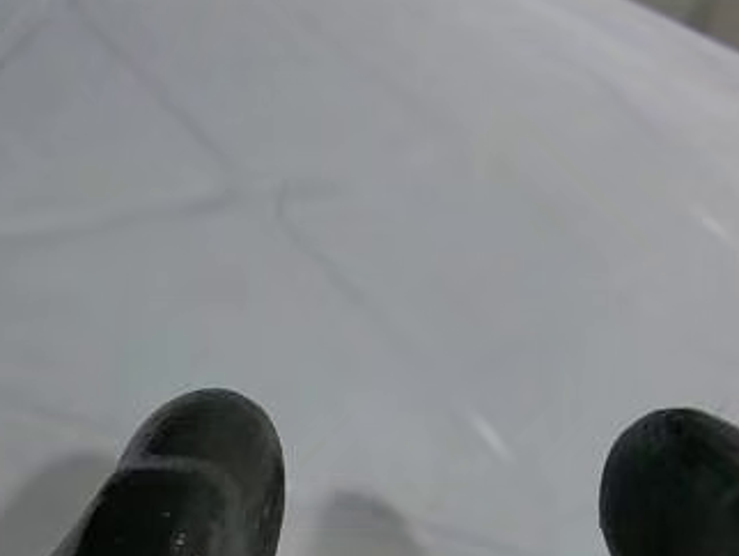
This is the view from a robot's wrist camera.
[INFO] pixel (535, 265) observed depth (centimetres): 27.2
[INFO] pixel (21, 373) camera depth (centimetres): 14.8
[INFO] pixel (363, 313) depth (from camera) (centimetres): 20.9
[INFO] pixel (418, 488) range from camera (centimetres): 16.5
